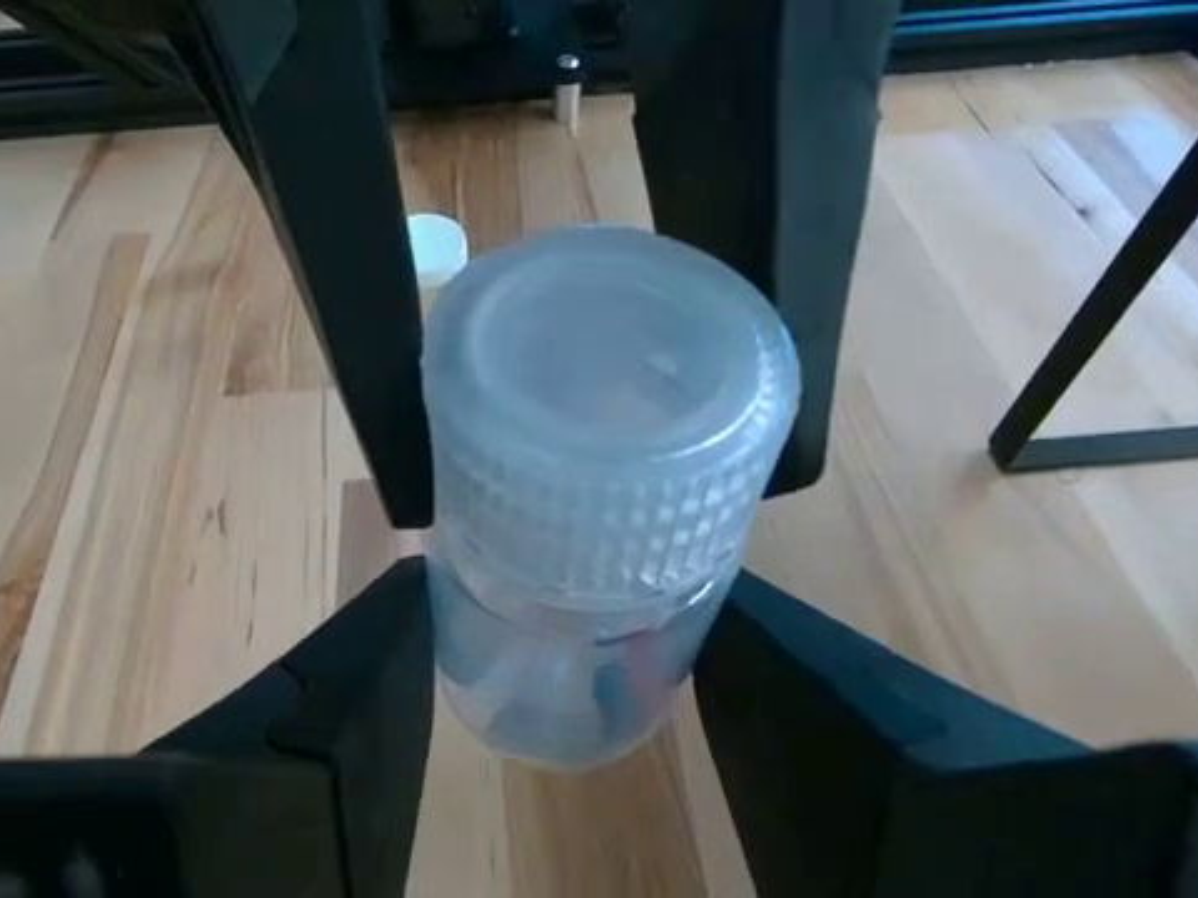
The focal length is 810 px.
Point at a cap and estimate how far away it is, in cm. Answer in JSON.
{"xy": [612, 400], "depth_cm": 6.6}
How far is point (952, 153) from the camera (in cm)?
34.4
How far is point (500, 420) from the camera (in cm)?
6.3
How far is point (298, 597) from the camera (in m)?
0.229
